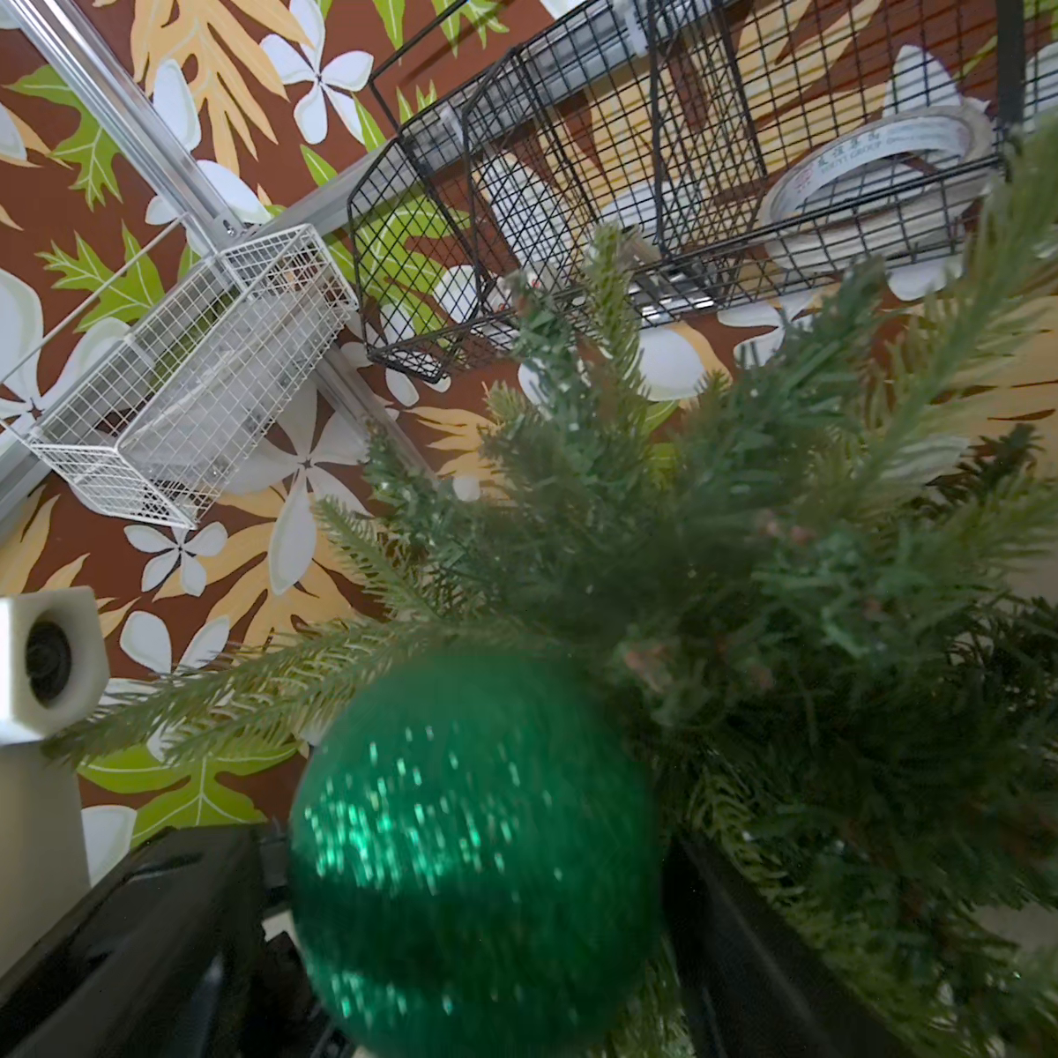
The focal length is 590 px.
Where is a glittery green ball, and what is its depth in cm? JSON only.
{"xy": [476, 857], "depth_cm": 7.4}
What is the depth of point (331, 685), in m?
0.175
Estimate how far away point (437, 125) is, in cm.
41.4
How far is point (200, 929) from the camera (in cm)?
7.5
